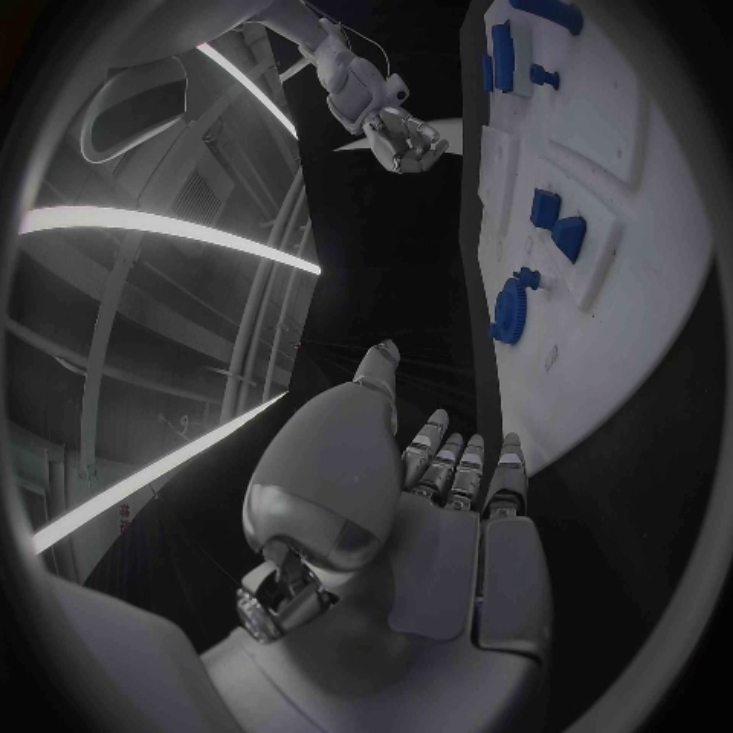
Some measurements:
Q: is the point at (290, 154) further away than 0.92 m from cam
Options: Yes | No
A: Yes
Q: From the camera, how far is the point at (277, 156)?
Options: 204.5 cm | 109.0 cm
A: 204.5 cm
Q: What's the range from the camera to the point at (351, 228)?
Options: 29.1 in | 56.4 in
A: 56.4 in
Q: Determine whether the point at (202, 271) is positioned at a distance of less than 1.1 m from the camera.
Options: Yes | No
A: No
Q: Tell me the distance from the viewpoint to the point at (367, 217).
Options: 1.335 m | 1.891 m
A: 1.335 m
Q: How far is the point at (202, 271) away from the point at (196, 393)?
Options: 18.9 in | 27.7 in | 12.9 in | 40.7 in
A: 40.7 in
